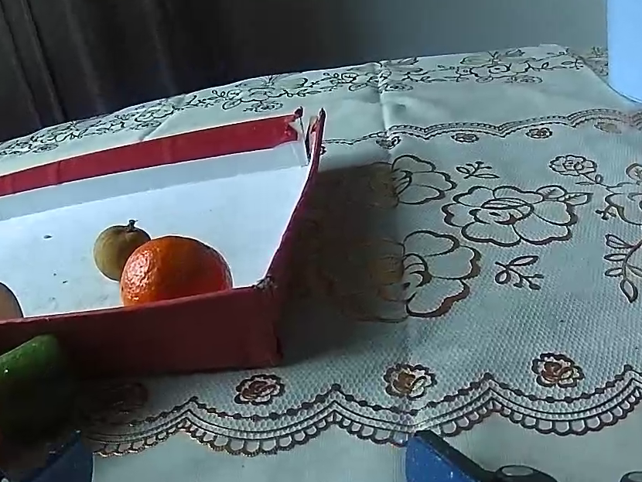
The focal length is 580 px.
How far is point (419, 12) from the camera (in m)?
0.97
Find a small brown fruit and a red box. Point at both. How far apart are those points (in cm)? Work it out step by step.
Small brown fruit: pixel (107, 255), depth ≈ 27.5 cm
Red box: pixel (231, 182), depth ≈ 35.4 cm
Offset in the image plane ≈ 7.8 cm
Depth offset = 35.4 - 27.5 = 7.9 cm
Distance = √(offset in the image plane² + depth offset²) = √(7.8² + 7.9²) = 11.1 cm
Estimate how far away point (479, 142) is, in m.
0.34
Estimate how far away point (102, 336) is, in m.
0.21
